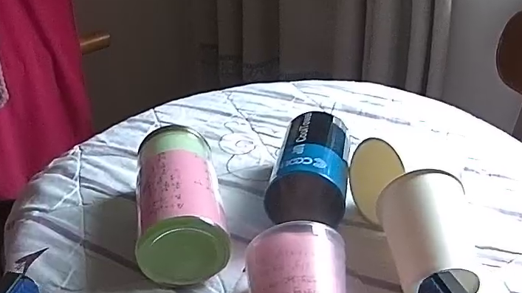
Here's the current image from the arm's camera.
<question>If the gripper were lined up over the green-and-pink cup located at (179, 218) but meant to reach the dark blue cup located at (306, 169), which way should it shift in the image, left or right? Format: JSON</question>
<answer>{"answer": "right"}</answer>
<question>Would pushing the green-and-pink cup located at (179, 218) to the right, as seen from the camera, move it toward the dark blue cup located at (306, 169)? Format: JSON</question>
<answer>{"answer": "yes"}</answer>
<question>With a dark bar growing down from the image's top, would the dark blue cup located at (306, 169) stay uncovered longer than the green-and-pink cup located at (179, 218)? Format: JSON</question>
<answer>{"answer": "no"}</answer>
